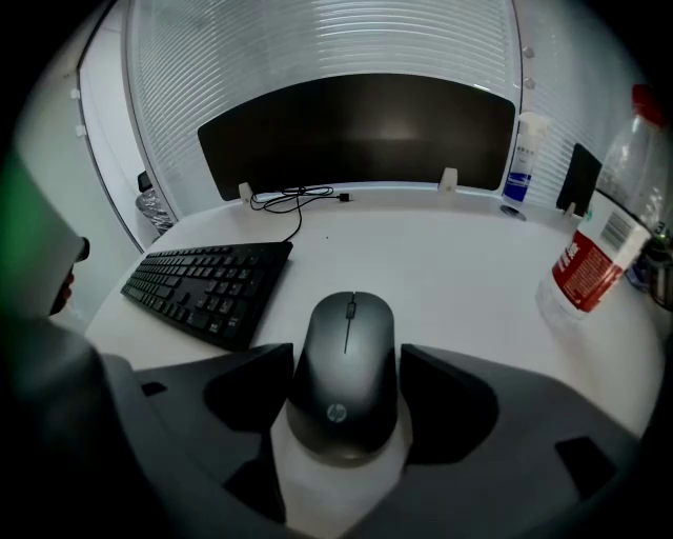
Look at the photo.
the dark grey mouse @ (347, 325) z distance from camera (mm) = 98
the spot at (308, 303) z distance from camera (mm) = 142
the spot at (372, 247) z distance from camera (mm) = 190
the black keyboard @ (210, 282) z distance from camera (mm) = 148
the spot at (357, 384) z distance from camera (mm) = 72
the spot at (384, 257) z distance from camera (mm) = 176
